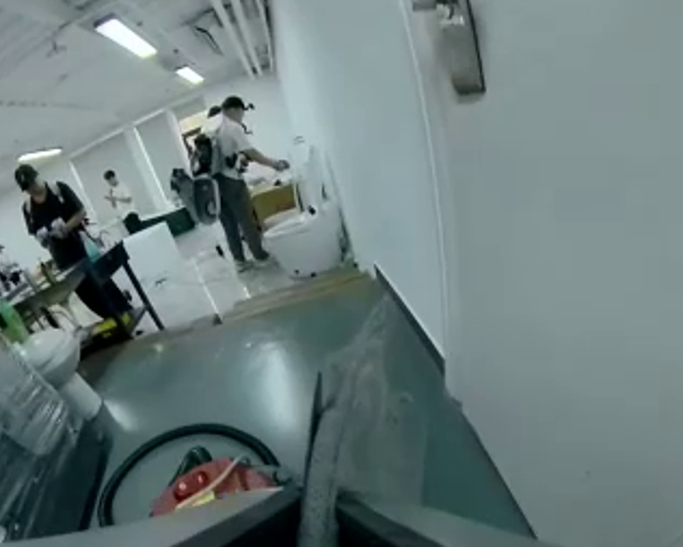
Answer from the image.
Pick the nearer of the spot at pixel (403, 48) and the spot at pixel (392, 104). the spot at pixel (403, 48)
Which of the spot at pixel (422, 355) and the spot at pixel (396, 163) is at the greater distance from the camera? the spot at pixel (422, 355)
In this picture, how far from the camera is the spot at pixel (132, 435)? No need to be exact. roughly 42 inches
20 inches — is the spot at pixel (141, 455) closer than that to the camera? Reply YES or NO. NO
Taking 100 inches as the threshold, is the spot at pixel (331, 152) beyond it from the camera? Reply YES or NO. NO
